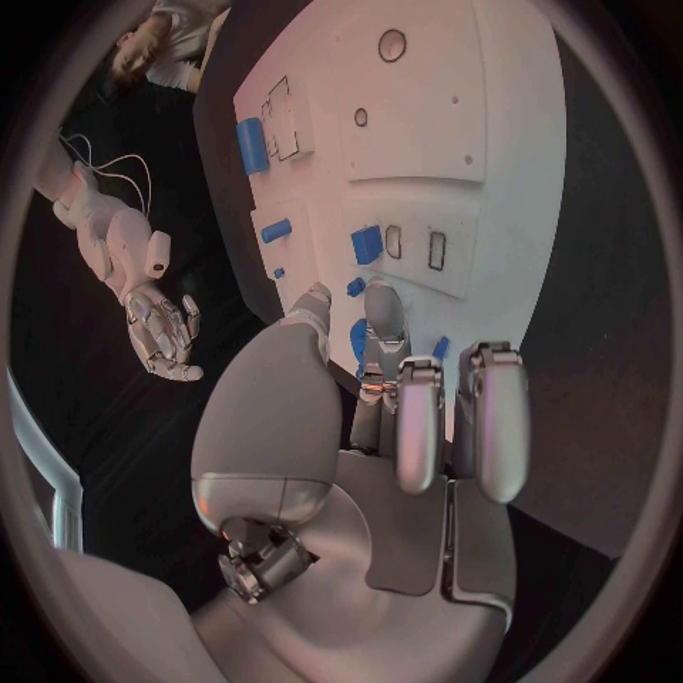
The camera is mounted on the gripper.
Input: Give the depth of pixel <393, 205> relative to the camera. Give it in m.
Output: 0.131 m
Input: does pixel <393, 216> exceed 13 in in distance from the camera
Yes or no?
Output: no
